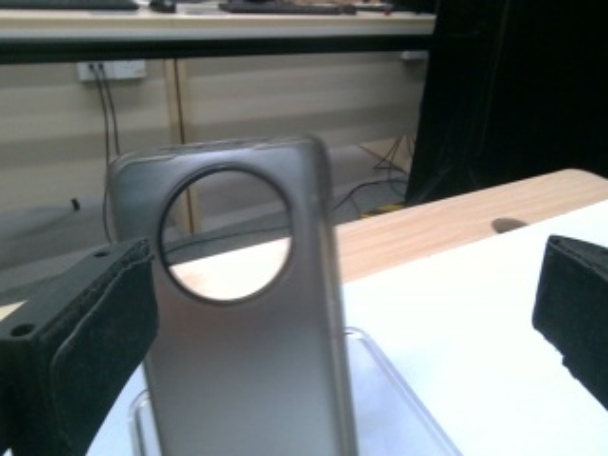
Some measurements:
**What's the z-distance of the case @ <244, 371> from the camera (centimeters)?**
About 16.2 cm from the camera.

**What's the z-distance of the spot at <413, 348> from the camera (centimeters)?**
About 27.3 cm from the camera.

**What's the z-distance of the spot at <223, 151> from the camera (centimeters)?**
About 14.5 cm from the camera.

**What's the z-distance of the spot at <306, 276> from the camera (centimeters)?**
About 16.3 cm from the camera.

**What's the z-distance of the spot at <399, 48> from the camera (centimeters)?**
About 121.4 cm from the camera.

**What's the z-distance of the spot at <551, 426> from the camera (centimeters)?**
About 23.0 cm from the camera.

